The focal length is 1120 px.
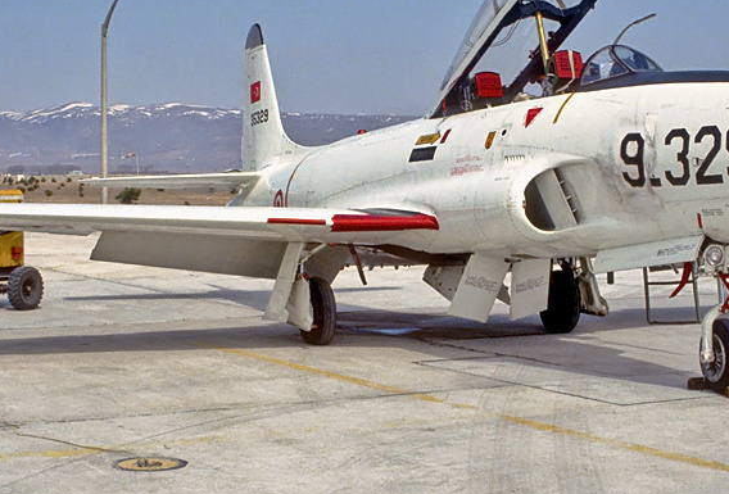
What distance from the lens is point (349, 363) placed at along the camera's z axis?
10812 mm

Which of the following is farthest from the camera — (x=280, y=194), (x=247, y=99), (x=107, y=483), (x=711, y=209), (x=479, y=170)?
(x=247, y=99)

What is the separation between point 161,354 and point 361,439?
4.44 m

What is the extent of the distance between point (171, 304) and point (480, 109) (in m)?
6.63

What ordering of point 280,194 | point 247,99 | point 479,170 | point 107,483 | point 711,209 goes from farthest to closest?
point 247,99, point 280,194, point 479,170, point 711,209, point 107,483

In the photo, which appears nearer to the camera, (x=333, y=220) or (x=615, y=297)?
(x=333, y=220)

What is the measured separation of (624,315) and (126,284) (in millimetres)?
8933

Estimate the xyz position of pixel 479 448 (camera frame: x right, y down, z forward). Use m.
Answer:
(0.73, 1.28, 7.03)

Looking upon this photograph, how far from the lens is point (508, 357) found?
1105cm

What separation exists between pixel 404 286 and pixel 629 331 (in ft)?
22.0

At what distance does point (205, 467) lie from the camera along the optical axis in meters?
6.57

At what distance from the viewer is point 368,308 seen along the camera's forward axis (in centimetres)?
1611

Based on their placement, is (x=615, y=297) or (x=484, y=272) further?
(x=615, y=297)

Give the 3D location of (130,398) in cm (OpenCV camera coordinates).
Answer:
(-185, 120, 887)

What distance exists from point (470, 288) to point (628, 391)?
275 cm

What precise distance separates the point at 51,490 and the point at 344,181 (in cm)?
775

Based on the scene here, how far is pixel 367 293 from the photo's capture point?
18276mm

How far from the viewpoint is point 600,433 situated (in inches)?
292

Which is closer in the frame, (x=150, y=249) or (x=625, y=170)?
(x=625, y=170)

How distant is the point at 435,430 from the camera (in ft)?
25.0

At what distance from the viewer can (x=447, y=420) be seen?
7.95 meters

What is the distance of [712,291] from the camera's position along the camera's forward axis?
17.6m

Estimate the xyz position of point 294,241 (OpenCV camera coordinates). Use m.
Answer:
(-0.75, -0.05, 12.01)
